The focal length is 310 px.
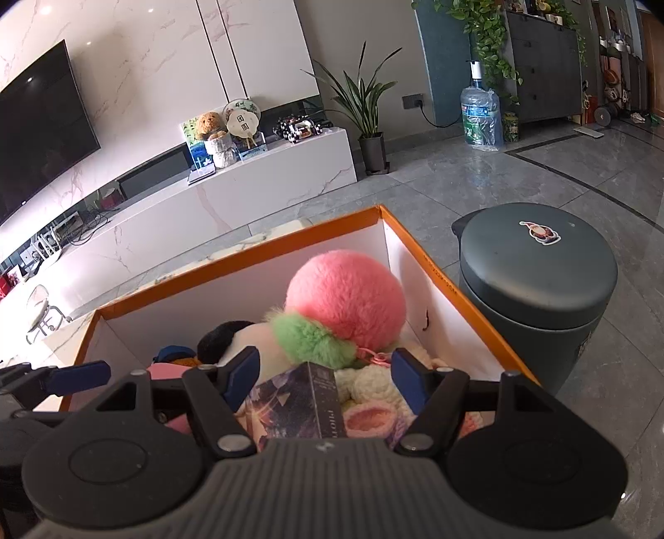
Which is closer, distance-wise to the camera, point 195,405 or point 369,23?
point 195,405

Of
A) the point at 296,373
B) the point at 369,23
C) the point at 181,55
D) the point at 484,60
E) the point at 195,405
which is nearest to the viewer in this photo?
the point at 195,405

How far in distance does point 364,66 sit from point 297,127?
0.605m

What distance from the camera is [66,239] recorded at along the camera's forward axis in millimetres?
1323

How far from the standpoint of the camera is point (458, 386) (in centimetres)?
8.1

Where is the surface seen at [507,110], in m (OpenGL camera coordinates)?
(1.237, 1.156, -1.622)

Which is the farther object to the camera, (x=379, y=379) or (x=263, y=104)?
(x=263, y=104)

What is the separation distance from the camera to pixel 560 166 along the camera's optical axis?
1.321 m

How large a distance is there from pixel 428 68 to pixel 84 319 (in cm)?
215.5

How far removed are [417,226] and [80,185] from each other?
174.7 cm

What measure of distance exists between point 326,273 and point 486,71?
2.155 m

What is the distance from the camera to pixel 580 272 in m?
0.285

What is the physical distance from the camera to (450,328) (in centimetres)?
18.7

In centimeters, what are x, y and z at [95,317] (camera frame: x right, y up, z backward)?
(-21.9, -3.6, -23.4)

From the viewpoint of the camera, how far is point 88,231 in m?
1.359

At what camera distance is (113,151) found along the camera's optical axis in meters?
1.259

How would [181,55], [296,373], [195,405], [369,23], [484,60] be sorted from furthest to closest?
[484,60]
[369,23]
[181,55]
[296,373]
[195,405]

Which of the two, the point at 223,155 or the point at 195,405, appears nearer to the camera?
the point at 195,405

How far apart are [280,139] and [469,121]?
46.26 inches

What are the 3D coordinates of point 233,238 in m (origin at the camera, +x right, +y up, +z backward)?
(-0.447, 0.198, -1.441)

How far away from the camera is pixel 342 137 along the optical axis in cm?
143.1

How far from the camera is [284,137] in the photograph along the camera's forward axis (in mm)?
1536

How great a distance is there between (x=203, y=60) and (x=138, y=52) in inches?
14.51
